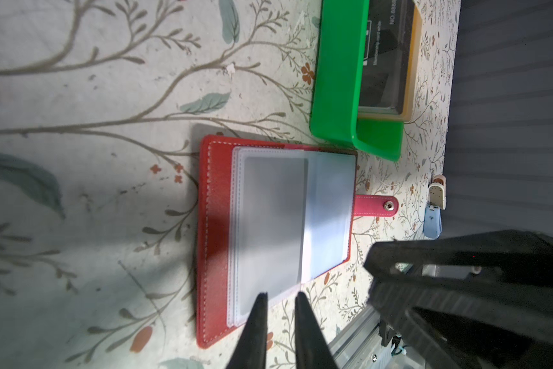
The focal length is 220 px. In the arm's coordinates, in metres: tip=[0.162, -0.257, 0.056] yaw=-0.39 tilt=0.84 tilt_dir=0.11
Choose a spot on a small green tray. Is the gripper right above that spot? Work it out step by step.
Small green tray: at (335, 50)
Spot straight below the gripper: (233, 277)
Error right in the image ≈ 0.074 m
Error up in the image ≈ 0.128 m
Image right, in the arm's axes = (cos(yaw), sin(yaw)) = (cos(-0.39), sin(-0.39)) = (0.925, -0.380)
Image up, in the arm's axes = (-sin(yaw), cos(yaw)) = (0.380, 0.925)
Move = error right × image right + error up × image up = 0.074 × (0.925, -0.380) + 0.128 × (0.380, 0.925) = (0.117, 0.090) m
Target = tip + move = (0.162, -0.257) + (0.117, 0.090) = (0.279, -0.167) m
Length of the move = √(0.117² + 0.090²) = 0.148 m
Lined up (within 0.02 m)? 0.148 ≥ 0.02, so no
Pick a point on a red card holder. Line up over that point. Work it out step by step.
Red card holder: at (215, 152)
Spot straight below the gripper: (233, 277)
Error right in the image ≈ -0.011 m
Error up in the image ≈ 0.063 m
Image right, in the arm's axes = (cos(yaw), sin(yaw)) = (cos(-0.39), sin(-0.39)) = (0.925, -0.380)
Image up, in the arm's axes = (-sin(yaw), cos(yaw)) = (0.380, 0.925)
Move = error right × image right + error up × image up = -0.011 × (0.925, -0.380) + 0.063 × (0.380, 0.925) = (0.014, 0.062) m
Target = tip + move = (0.162, -0.257) + (0.014, 0.062) = (0.176, -0.195) m
Length of the move = √(0.014² + 0.062²) = 0.064 m
Lined up to begin with (within 0.02 m)? 0.064 ≥ 0.02, so no
